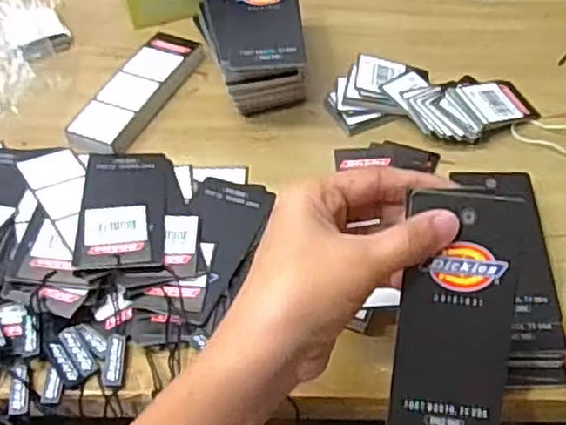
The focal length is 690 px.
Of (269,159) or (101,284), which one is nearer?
(101,284)

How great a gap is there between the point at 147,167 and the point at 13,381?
160mm

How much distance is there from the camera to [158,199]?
430 mm

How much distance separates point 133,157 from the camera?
0.462 metres

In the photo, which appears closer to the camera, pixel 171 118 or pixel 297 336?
pixel 297 336

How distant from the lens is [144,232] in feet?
1.326

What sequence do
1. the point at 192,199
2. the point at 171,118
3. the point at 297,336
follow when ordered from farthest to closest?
the point at 171,118
the point at 192,199
the point at 297,336

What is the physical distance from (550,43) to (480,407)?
33.4 cm

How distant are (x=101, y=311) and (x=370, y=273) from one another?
0.557 ft

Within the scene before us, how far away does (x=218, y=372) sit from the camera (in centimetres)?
26.3

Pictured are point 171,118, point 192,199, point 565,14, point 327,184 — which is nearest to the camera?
point 327,184

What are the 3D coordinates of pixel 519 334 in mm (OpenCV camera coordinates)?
(122, 63, 350)

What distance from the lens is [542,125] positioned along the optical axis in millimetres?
467

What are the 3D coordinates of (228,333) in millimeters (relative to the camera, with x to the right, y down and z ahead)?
(-21, 47, 270)

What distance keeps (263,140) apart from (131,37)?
17.5 centimetres

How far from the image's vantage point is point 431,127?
45.6cm

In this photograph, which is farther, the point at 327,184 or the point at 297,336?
the point at 327,184

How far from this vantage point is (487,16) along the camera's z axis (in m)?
0.557

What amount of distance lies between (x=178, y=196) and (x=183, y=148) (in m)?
0.050

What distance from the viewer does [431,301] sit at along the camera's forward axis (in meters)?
0.299

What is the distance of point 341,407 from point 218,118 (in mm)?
230

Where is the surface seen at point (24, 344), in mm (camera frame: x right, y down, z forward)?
(-136, 70, 364)

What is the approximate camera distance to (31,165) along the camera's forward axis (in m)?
0.451
